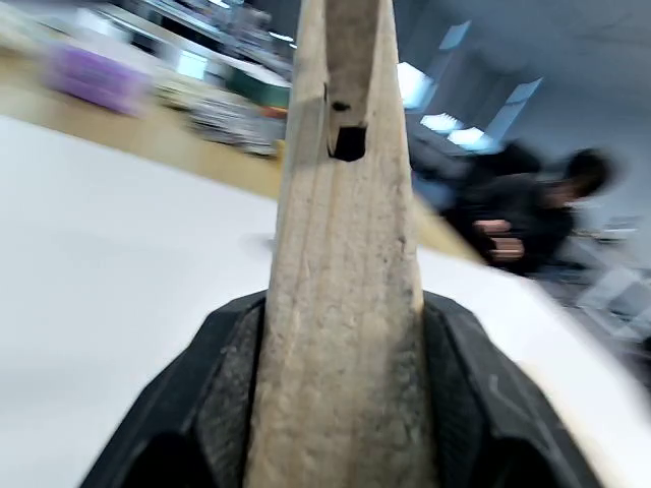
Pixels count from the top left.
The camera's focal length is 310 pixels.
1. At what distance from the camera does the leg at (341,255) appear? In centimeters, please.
Depth: 8.2cm.
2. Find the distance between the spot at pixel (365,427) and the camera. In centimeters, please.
Estimated at 6.8cm.
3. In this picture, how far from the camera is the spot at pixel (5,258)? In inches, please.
Roughly 8.1in from the viewpoint.
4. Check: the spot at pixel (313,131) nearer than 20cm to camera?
yes
